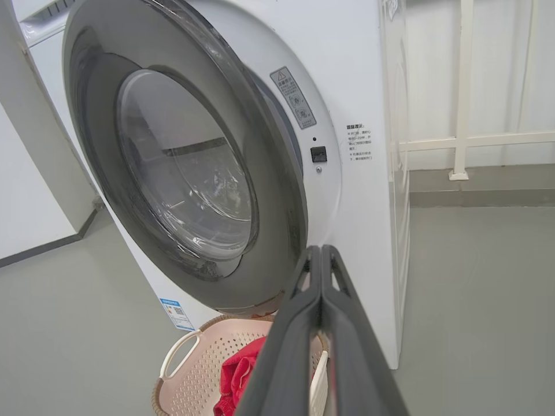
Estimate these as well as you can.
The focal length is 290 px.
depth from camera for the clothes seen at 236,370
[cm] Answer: 50.2 cm
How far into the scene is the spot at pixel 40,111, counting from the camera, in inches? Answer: 66.4 in
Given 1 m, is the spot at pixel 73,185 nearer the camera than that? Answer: no
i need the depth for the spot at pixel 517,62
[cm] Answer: 95.2 cm
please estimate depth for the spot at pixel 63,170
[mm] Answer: 1771 mm
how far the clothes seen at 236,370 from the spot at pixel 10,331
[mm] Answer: 1079 mm
